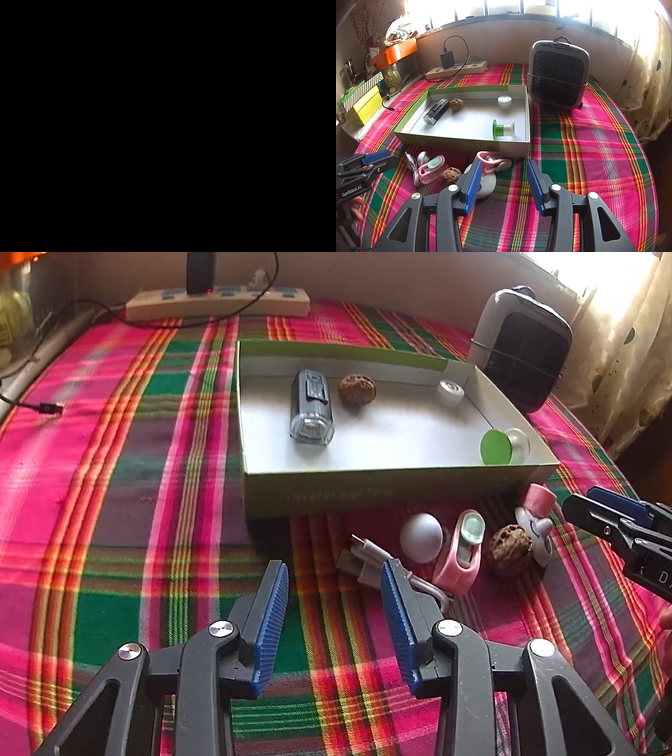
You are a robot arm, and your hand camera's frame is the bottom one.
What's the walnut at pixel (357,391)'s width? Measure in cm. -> The walnut at pixel (357,391): about 3.0 cm.
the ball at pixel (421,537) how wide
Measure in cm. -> 2.3 cm wide.
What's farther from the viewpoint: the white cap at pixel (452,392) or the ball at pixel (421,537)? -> The white cap is more distant.
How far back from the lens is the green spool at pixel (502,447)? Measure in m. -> It's 0.220 m away.
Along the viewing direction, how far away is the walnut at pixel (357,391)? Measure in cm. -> 23.2 cm or so.
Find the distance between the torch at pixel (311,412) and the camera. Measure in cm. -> Roughly 19.7 cm.
